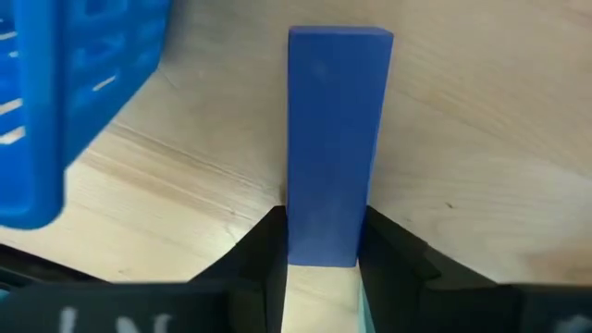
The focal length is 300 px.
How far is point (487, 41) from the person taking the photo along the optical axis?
7.4cm

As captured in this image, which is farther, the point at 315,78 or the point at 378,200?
the point at 378,200

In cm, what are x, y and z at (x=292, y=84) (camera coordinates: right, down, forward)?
(-0.1, -2.0, 7.7)

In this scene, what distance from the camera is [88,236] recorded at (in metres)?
0.13

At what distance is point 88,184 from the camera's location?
0.381ft

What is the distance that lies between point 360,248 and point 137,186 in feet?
0.28

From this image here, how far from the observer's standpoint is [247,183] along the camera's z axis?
0.346ft

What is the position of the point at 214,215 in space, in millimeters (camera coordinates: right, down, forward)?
(-31, 19, 114)

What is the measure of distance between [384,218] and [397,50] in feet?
0.15

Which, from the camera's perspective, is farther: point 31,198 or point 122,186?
point 122,186

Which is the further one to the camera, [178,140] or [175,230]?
[175,230]

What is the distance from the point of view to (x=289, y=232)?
0.10 meters

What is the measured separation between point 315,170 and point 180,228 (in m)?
0.07

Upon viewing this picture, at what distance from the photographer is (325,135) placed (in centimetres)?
8.3

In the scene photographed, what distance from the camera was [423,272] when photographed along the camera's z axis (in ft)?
0.20

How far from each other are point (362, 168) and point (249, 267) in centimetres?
4.3

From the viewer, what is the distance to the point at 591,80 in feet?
0.25
